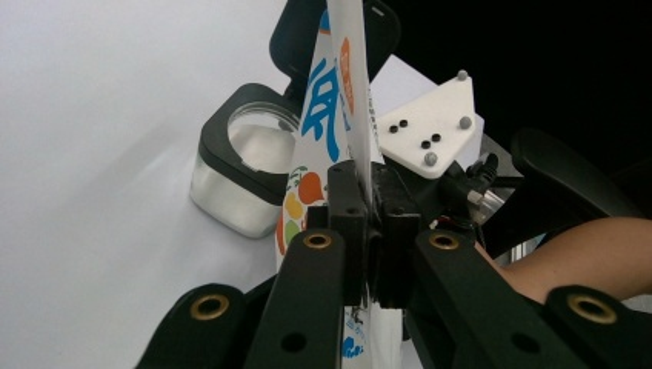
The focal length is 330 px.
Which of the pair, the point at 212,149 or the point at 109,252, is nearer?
the point at 212,149

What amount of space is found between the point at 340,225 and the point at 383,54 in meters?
0.17

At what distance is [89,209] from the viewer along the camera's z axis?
22.6 centimetres

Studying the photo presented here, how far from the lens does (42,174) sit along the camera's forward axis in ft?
0.73

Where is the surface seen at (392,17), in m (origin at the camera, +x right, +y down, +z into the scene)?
(0.041, -0.103, 0.206)

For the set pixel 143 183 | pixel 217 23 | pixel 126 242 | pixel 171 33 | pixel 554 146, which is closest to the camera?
pixel 126 242

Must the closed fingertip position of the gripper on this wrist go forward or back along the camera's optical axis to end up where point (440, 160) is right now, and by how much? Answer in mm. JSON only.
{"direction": "forward", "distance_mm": 37}

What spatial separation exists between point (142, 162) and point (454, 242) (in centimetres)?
25.3

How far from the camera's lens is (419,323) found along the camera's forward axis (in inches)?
2.95

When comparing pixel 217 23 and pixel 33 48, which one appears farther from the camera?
pixel 217 23

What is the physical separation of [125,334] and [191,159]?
135mm

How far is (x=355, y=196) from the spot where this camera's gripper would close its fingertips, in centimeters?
2.1

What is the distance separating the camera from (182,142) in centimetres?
27.9

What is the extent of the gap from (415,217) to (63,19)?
0.36m

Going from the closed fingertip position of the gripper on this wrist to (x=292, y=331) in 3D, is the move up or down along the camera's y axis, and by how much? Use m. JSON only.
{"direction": "down", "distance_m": 0.021}

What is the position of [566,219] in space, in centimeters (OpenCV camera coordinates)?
(32.4, 4.6, 44.6)

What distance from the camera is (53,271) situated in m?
0.20

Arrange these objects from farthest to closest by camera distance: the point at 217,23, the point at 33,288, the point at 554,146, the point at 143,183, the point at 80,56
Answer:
the point at 554,146, the point at 217,23, the point at 80,56, the point at 143,183, the point at 33,288

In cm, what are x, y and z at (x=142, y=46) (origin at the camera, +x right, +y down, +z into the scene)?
(-17.1, -12.9, 30.9)

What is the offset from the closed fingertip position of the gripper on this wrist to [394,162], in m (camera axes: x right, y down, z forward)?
(0.023, -0.013, 0.051)

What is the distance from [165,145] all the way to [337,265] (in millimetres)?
249

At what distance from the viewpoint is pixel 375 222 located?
88 millimetres

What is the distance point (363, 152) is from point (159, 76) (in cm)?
27.6

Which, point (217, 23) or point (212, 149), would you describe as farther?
point (217, 23)

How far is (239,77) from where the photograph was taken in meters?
0.34

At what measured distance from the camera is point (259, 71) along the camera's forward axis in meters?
0.36

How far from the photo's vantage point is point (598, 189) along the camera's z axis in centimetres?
42.7
